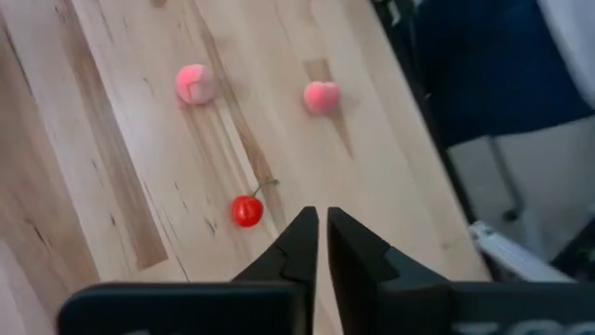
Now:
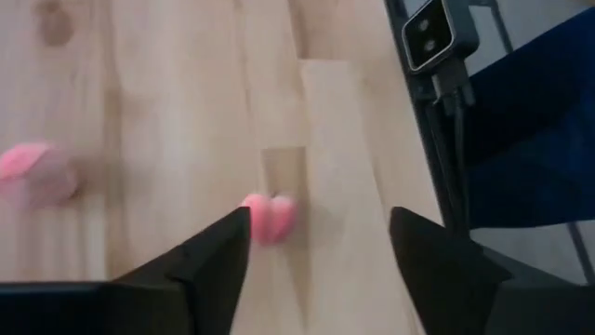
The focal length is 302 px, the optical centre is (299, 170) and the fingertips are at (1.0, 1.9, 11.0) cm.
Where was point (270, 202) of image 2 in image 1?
[323, 86]
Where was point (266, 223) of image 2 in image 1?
[324, 99]
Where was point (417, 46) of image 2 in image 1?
out of view
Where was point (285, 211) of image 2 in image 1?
[331, 91]
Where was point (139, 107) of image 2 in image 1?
[225, 44]
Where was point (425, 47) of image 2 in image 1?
out of view
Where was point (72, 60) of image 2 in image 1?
[174, 15]
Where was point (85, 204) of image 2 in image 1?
[216, 104]
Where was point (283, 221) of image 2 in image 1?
[333, 96]
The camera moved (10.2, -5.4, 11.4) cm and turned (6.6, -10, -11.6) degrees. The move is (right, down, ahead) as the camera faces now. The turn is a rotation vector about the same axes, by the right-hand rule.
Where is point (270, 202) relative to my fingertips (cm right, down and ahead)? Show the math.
Same point in image 1: (323, 86)
Lens distortion: small
Corrected for the turn = (323, 86) rotated by (-6.6, 10, 11.6) degrees = (389, 132)
Shift in x = 389 - 270 = 119 px
Pixels from centre = 389 - 299 = 90 px
Depth = (focal length × move right - pixels from centre × move ahead) / shift = (302 × 10.2 - 90 × 11.4) / 119 = (3080.4 - 1026) / 119 = 2054.4 / 119 = 17.3 cm
Right of the camera = (x - centre x) × depth / focal length = (270 - 299) × 17.3 / 302 = -1.7 cm
Down from the camera = (y - centre y) × depth / focal length = (202 - 170) × 17.3 / 302 = 1.8 cm
From the fingertips = (right, down, depth) - fingertips = (-1.7, 1.8, 17.3) - (1.0, 1.9, 11.0) = (-2.7, -0.1, 6.3) cm
Between the fingers? no
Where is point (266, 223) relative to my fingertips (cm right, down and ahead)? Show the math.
Same point in image 1: (324, 99)
Lens distortion: small
Corrected for the turn = (324, 99) rotated by (-6.6, 10, 11.6) degrees = (388, 145)
Shift in x = 388 - 266 = 122 px
Pixels from centre = 388 - 299 = 89 px
Depth = (focal length × move right - pixels from centre × move ahead) / shift = (302 × 10.2 - 89 × 11.4) / 122 = (3080.4 - 1014.6) / 122 = 2065.8 / 122 = 16.9 cm
Right of the camera = (x - centre x) × depth / focal length = (266 - 299) × 16.9 / 302 = -1.8 cm
Down from the camera = (y - centre y) × depth / focal length = (223 - 170) × 16.9 / 302 = 3.0 cm
From the fingertips = (right, down, depth) - fingertips = (-1.8, 3.0, 16.9) - (1.0, 1.9, 11.0) = (-2.8, 1.1, 5.9) cm
Between the fingers? no
